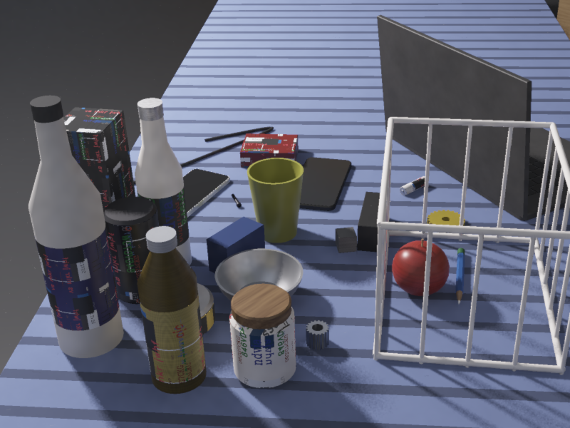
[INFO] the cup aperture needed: 0.065m
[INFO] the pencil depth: 1.035m
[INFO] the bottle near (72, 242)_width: 0.074m
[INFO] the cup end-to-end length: 0.118m
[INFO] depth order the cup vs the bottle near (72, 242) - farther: the cup
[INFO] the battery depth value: 1.232m
